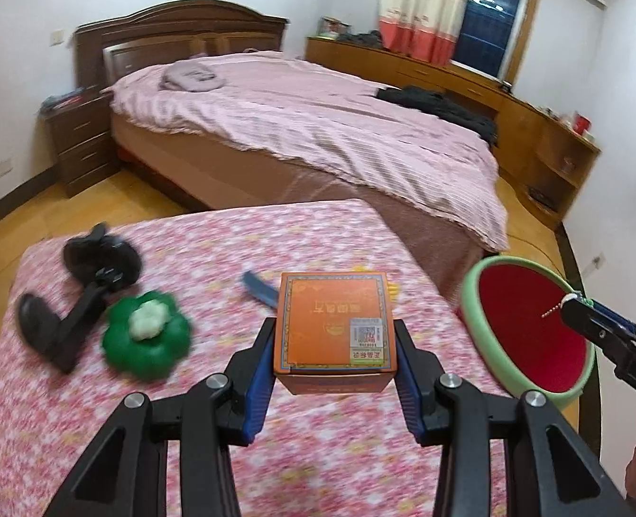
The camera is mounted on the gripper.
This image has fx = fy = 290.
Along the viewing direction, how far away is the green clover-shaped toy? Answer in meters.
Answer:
0.211 m
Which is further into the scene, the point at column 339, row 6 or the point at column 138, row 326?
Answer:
the point at column 339, row 6
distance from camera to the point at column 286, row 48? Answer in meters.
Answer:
2.584 m
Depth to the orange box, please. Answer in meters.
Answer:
0.100 m
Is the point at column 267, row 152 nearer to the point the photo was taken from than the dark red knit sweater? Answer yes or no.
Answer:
There isn't a dark red knit sweater in this view.
